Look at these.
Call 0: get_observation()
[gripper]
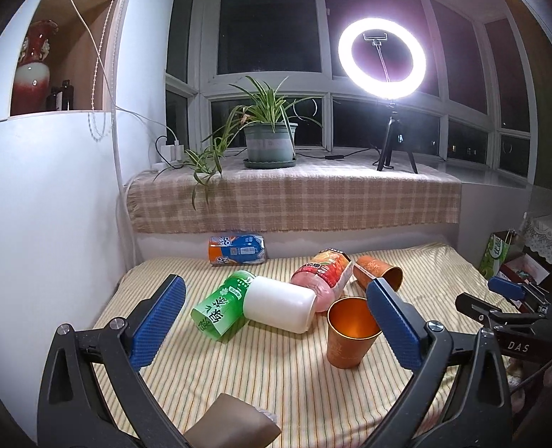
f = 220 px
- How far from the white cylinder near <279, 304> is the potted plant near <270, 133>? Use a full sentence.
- The segment joining the potted plant near <270, 133> and the white cylinder near <279, 304> has a length of 15.8 inches.
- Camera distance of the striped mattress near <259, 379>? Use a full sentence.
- Relative to the camera, the striped mattress near <259, 379> sits at a depth of 9.1 inches.
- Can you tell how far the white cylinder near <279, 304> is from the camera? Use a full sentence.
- The z-distance from the camera to the white cylinder near <279, 304> is 11.5 inches.
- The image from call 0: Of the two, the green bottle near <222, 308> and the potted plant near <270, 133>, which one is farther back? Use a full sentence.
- Between the green bottle near <222, 308> and the potted plant near <270, 133>, the object deeper in the scene is the potted plant.
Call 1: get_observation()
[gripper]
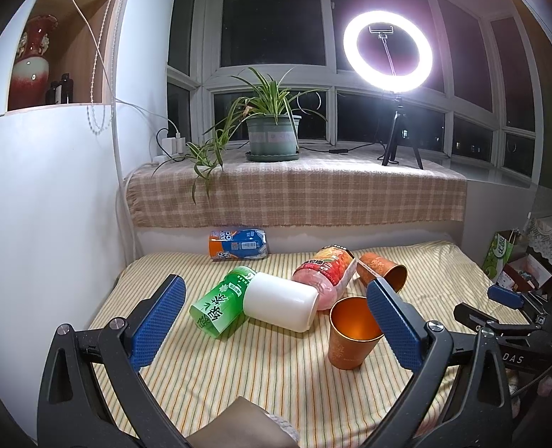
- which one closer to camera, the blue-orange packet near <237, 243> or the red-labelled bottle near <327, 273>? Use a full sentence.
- For the blue-orange packet near <237, 243> versus the red-labelled bottle near <327, 273>, closer to the camera is the red-labelled bottle.
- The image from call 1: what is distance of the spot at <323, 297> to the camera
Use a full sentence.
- The spot at <323, 297> lies at roughly 12.3 inches from the camera.
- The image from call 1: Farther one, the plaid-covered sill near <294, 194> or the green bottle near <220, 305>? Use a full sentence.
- Of the plaid-covered sill near <294, 194> and the green bottle near <220, 305>, the more distant from the viewpoint is the plaid-covered sill.
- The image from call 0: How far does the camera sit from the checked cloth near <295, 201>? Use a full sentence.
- The camera depth at the checked cloth near <295, 201> is 18.9 inches.
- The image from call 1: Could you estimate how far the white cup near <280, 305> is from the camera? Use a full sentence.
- The white cup near <280, 305> appears at a camera distance of 11.1 inches.
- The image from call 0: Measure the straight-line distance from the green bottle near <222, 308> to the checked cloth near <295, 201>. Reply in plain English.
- Straight-line distance, the green bottle near <222, 308> to the checked cloth near <295, 201>: 11.1 inches.
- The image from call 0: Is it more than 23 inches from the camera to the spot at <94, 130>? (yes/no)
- No.
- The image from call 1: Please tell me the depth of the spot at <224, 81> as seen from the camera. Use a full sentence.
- The camera is separated from the spot at <224, 81> by 38.0 inches.
